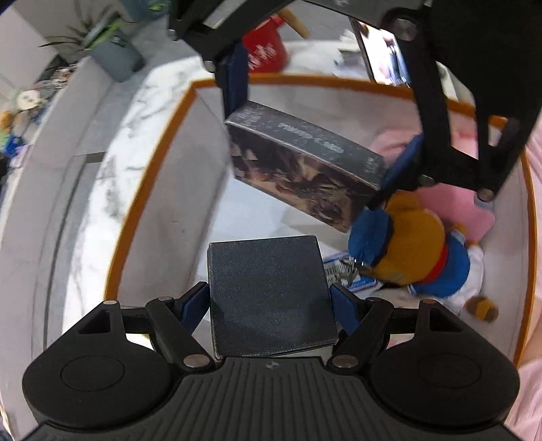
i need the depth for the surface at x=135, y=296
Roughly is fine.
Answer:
approximately 245 millimeters
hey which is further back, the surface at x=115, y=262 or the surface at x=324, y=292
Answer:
the surface at x=115, y=262
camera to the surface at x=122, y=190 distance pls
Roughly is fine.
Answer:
approximately 400 millimeters
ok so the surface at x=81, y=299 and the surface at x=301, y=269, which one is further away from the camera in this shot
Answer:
the surface at x=81, y=299
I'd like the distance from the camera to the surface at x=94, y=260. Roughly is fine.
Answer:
approximately 381 millimeters
